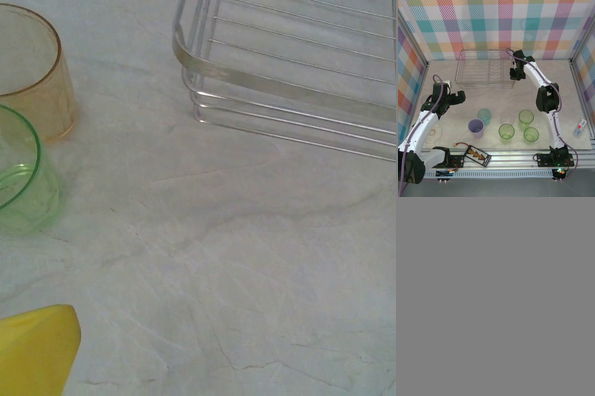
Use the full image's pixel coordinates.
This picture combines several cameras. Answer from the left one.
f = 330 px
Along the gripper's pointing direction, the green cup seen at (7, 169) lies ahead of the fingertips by 16 centimeters.
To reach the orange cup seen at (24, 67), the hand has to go left.
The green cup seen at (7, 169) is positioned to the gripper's left.
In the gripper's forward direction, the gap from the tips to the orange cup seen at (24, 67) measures 19 centimeters.
